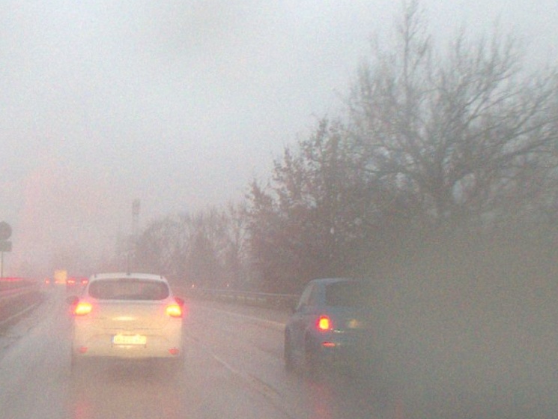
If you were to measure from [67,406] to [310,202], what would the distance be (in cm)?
471

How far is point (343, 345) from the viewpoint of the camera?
18.0 metres

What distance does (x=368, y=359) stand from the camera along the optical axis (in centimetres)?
1810

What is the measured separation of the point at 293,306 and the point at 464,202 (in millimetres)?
2889

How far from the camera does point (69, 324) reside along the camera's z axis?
55.2 feet

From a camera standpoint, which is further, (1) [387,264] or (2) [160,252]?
(1) [387,264]

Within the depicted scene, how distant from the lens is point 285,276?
59.9 ft

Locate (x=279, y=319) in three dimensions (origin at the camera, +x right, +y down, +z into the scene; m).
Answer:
(0.00, 1.57, 18.13)

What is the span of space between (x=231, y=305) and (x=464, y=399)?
378 centimetres

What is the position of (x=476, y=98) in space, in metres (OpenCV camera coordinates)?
(7.54, -4.03, 47.67)

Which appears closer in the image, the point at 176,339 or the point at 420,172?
the point at 176,339

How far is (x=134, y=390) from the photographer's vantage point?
16.8m

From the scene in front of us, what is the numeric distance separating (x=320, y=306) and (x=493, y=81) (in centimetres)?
3036

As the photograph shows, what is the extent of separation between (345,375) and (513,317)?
2.58 meters

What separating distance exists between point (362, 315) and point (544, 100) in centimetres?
2912

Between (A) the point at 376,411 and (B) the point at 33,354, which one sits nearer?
(B) the point at 33,354

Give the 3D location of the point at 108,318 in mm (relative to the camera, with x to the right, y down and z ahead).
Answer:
(-2394, 1463, 16827)

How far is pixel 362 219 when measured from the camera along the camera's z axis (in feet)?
60.0

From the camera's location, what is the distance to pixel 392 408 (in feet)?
59.9

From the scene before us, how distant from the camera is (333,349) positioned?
59.2 ft

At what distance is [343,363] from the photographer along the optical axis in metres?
18.1
